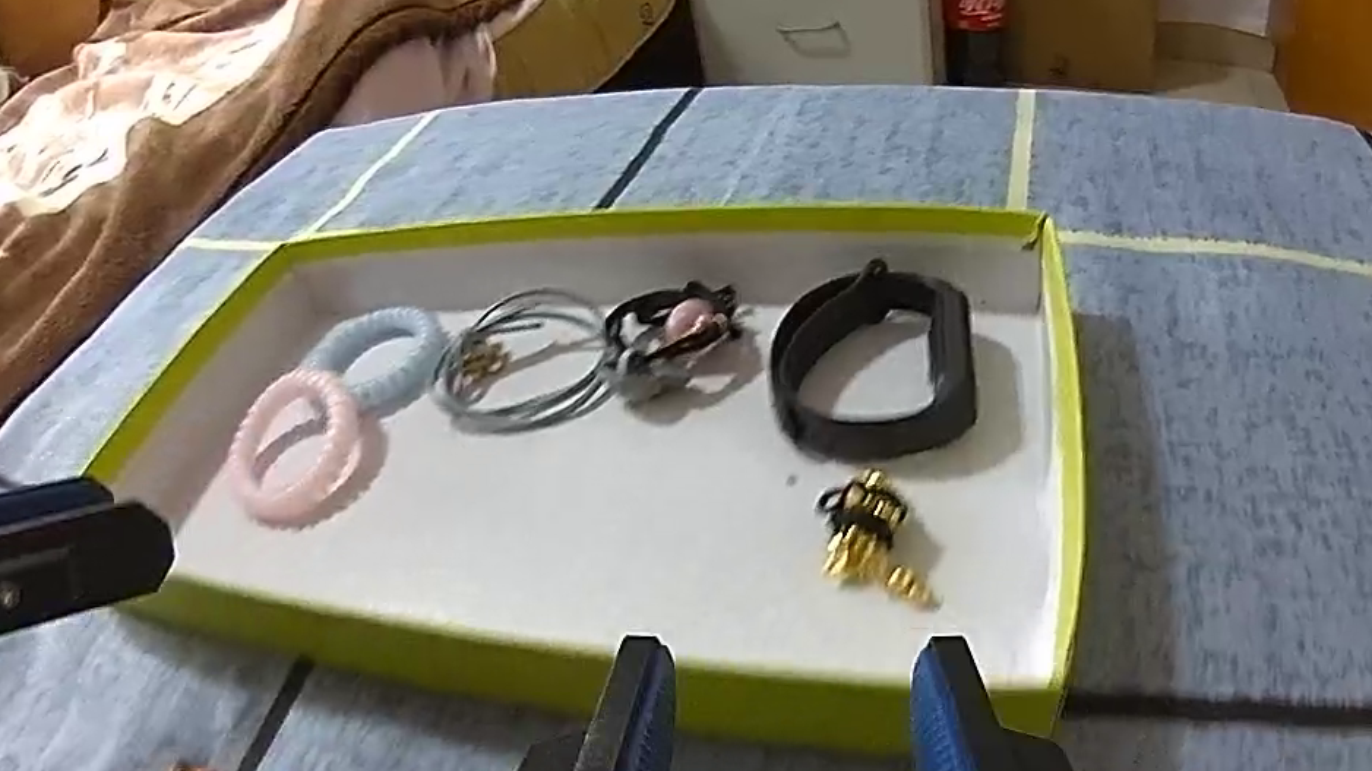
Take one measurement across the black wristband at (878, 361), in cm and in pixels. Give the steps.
Physical span: about 5.2 cm
Edge pixels: (767, 370), (973, 354)
Span in pixels = sqrt((973 - 767)^2 + (370 - 354)^2) = 207 px
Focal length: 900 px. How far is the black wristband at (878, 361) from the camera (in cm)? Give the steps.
Distance = focal length * physical span / span in pixels = 900 * 5.2 / 207 = 22.6 cm
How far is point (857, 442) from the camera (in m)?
0.217
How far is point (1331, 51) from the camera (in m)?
1.017
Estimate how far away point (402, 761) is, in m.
0.178
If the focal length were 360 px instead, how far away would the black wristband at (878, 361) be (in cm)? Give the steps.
Distance = focal length * physical span / span in pixels = 360 * 5.2 / 207 = 9.0 cm
